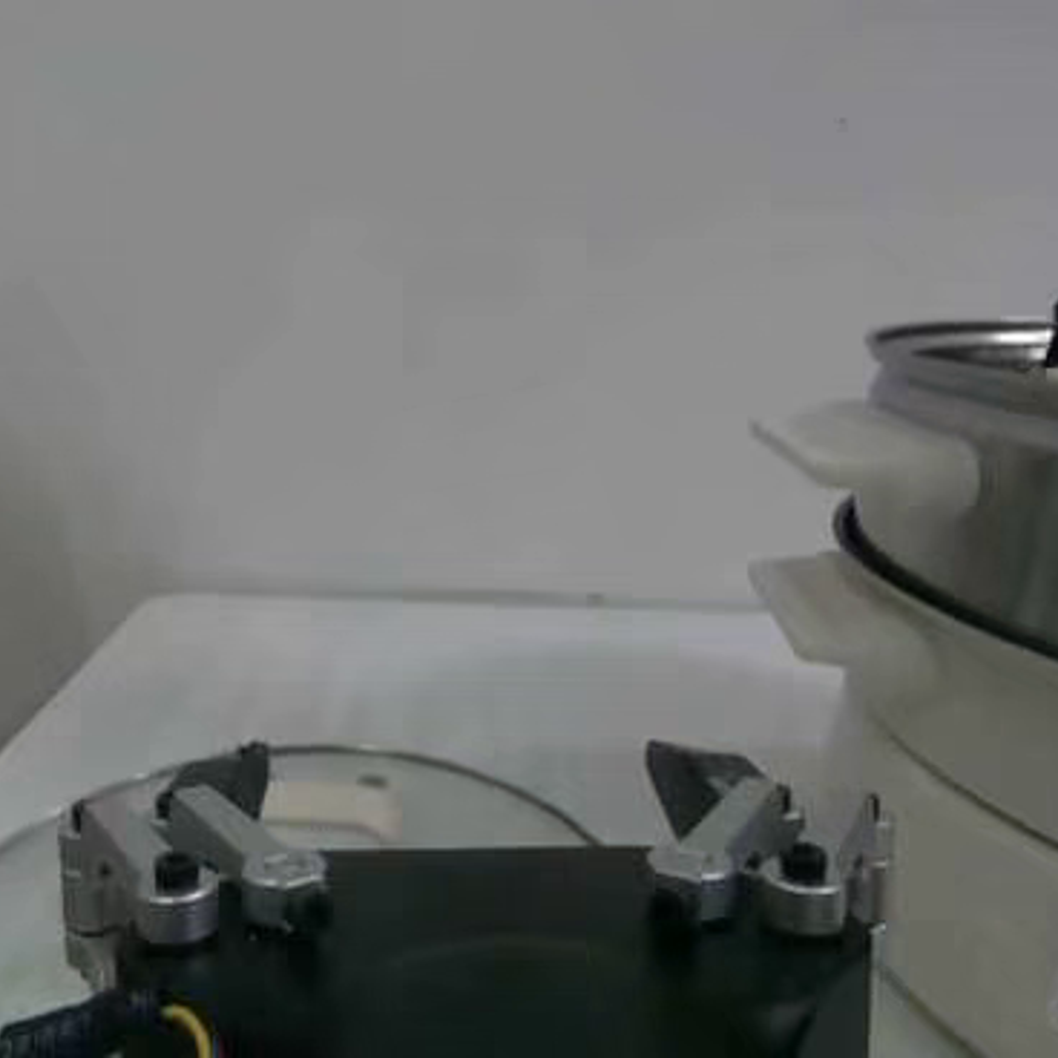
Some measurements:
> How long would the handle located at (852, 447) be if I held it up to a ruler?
7.1 cm.
